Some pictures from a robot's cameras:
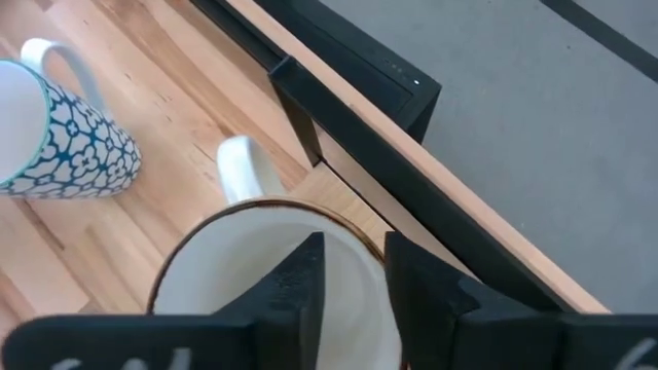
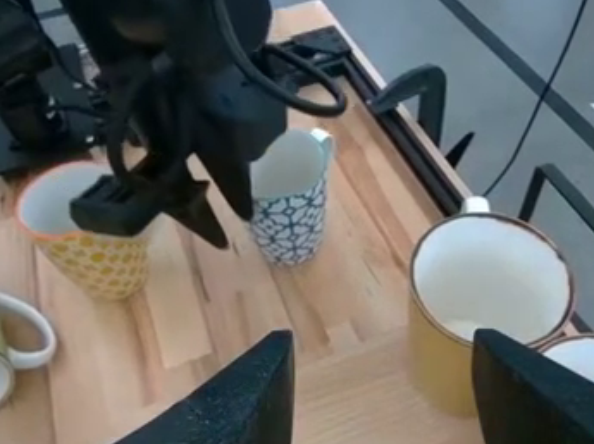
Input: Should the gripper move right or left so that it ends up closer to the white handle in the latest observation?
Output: Left
